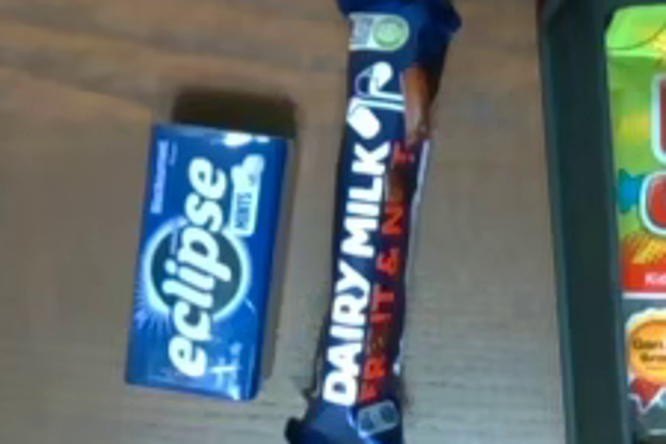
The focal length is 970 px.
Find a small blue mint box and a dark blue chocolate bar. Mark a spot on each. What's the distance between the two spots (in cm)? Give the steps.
Small blue mint box: at (220, 170), depth ≈ 27.0 cm
Dark blue chocolate bar: at (404, 22), depth ≈ 26.2 cm
Difference in the image plane ≈ 6.5 cm
Depth difference = 27.0 - 26.2 = 0.8 cm
Total distance = √(difference in the image plane² + depth difference²) = √(6.5² + 0.8²) = 6.5 cm
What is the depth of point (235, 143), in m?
0.270
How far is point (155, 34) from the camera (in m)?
0.291
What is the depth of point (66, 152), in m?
0.296
